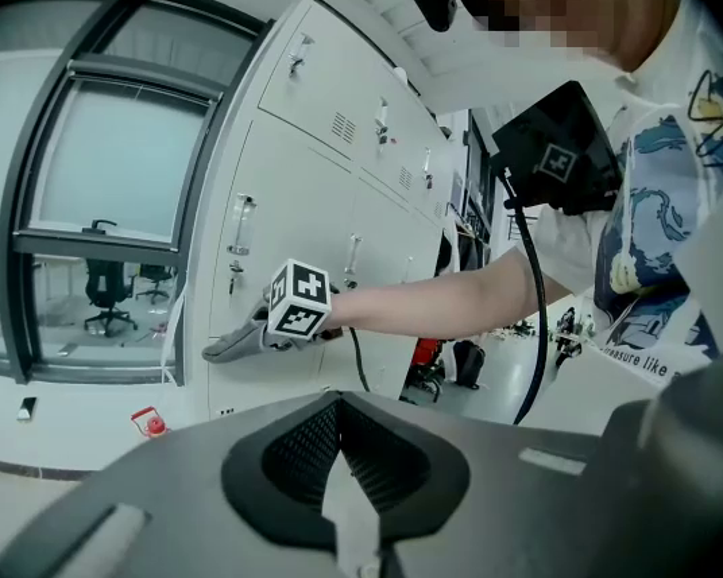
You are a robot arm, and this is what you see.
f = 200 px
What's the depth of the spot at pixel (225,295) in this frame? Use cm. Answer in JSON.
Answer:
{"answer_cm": 33.4}
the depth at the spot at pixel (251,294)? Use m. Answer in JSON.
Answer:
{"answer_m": 0.370}
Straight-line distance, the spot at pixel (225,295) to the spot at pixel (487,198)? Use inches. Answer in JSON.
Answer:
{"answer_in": 218.4}
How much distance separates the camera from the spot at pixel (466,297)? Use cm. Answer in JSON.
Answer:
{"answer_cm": 32.0}
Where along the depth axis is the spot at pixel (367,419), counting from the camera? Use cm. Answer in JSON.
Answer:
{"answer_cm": 8.3}
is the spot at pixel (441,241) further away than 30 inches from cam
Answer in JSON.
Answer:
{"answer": true}
